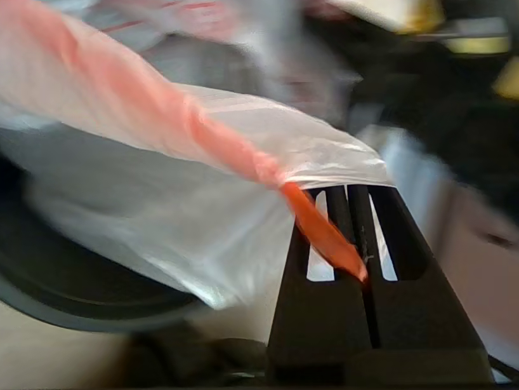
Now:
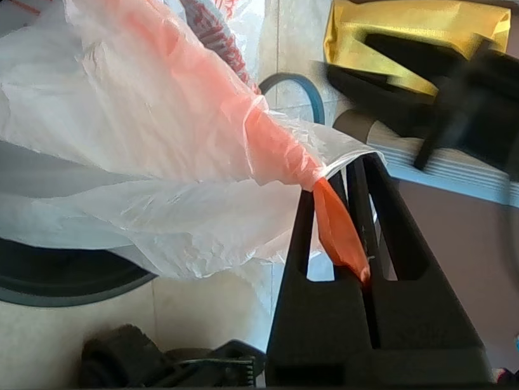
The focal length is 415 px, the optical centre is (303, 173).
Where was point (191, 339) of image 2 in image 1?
[233, 323]
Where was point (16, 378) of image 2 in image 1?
[61, 353]
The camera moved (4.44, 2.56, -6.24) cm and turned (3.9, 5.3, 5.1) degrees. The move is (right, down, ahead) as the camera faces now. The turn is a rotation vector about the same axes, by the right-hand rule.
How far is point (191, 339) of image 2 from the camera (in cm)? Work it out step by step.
Same point in image 1: (233, 323)
Lens distortion: small
Corrected for the turn = (233, 323) rotated by (-3.9, -5.3, -5.1) degrees = (206, 367)
Shift in y = 367 - 339 = 28 px
Pixels from centre = 367 - 173 = 194 px
Depth = (focal length * move down - pixels from centre * move ahead) / shift = (415 * 2.56 - 194 * (-6.24)) / 28 = (1062.4 - (-1210.56)) / 28 = 2272.96 / 28 = 81.2 cm
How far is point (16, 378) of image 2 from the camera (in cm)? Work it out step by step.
Same point in image 1: (61, 353)
Lens distortion: small
Corrected for the turn = (61, 353) rotated by (-3.9, -5.3, -5.1) degrees = (17, 425)
Shift in y = 425 - 378 = 47 px
Pixels from centre = 425 - 173 = 252 px
Depth = (focal length * move down - pixels from centre * move ahead) / shift = (415 * 2.56 - 252 * (-6.24)) / 47 = (1062.4 - (-1572.48)) / 47 = 2634.88 / 47 = 56.1 cm
